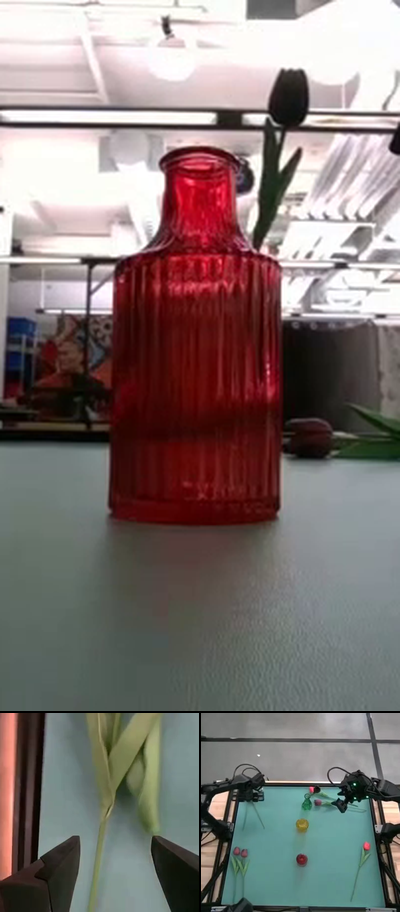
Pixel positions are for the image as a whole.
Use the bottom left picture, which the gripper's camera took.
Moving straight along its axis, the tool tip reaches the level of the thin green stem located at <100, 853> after 3.7 centimeters.
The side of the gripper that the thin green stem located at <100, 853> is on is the left.
